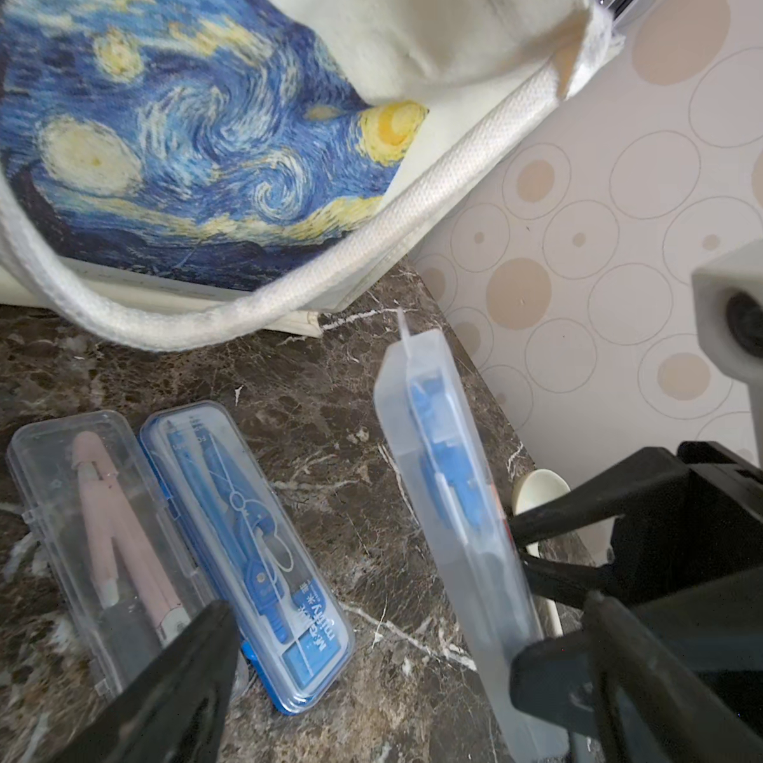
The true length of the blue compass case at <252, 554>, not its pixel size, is 6.2 inches.
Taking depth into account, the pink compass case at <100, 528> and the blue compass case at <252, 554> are 2.7 inches apart.
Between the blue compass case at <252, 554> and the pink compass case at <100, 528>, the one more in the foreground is the pink compass case.
